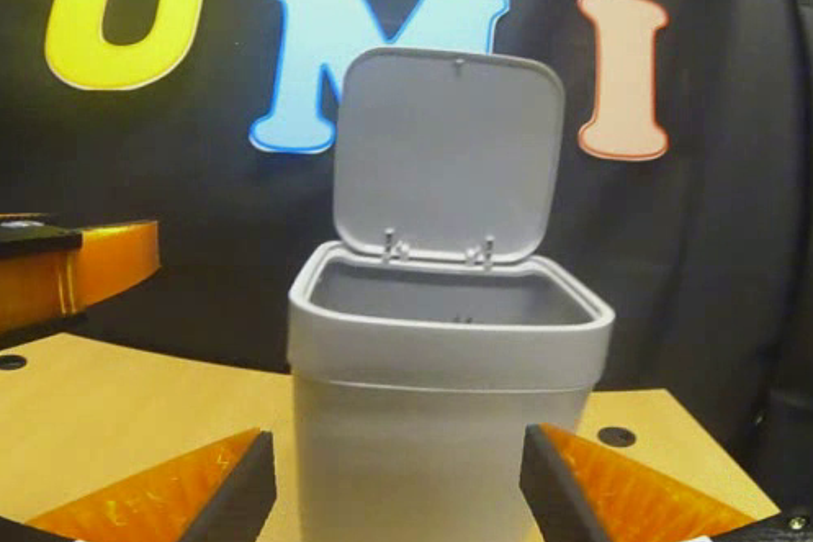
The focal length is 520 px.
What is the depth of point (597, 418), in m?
0.640
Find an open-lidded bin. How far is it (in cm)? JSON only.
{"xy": [450, 333], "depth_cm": 24.6}
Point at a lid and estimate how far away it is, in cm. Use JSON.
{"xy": [450, 115], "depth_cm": 42.7}
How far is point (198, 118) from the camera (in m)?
0.669
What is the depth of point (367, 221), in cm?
44.7
